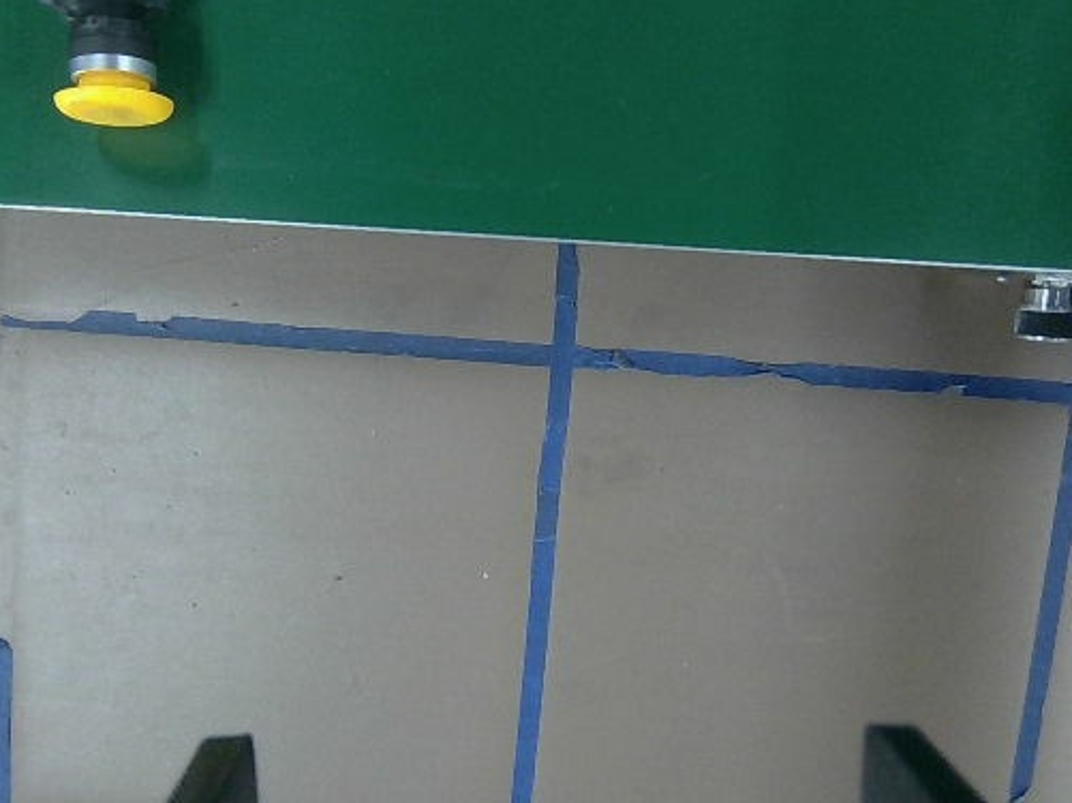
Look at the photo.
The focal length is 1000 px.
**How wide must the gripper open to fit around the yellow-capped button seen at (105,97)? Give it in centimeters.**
1.9 centimeters wide.

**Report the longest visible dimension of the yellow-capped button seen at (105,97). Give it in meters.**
Roughly 0.037 meters at its longest.

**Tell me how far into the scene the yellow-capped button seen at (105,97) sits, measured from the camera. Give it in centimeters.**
33.9 centimeters, roughly.

